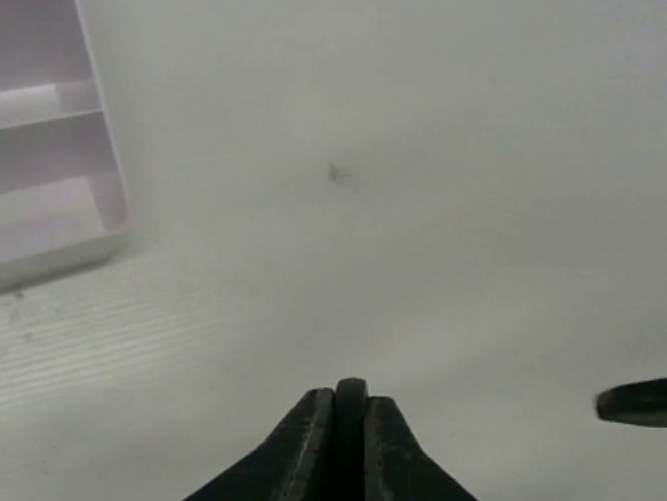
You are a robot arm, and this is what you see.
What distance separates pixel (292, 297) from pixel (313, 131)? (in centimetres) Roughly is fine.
approximately 10 cm
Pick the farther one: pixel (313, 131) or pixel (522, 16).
pixel (522, 16)
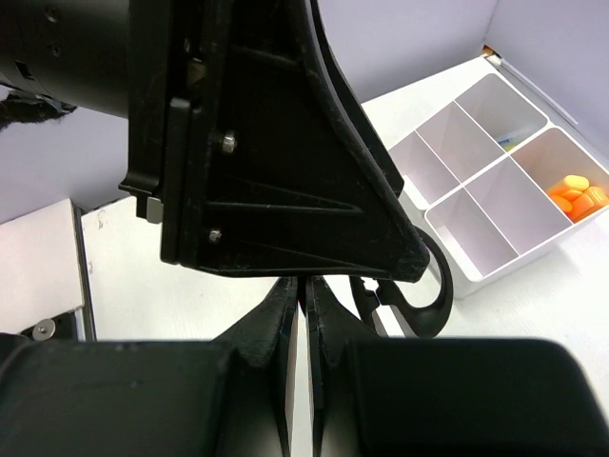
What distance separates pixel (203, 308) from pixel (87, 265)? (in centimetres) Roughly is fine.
approximately 19 cm
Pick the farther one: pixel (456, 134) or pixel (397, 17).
pixel (397, 17)
